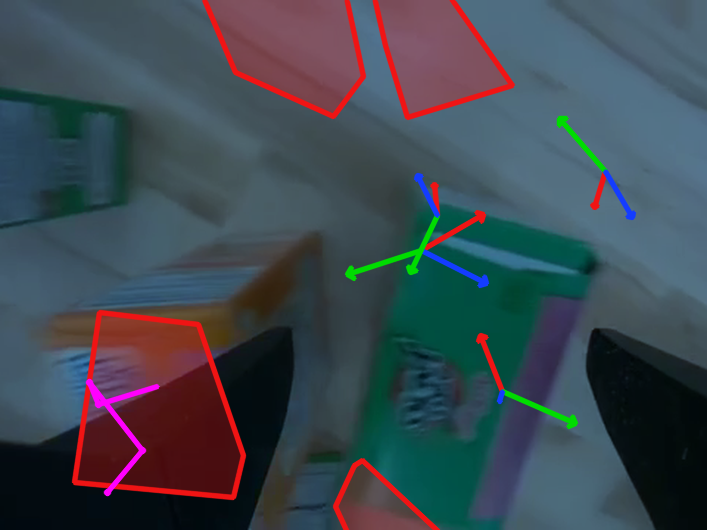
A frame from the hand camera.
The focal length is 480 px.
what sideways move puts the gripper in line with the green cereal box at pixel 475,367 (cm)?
0.6 cm right

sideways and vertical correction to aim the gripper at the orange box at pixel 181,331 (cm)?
5.9 cm left / 0.5 cm up

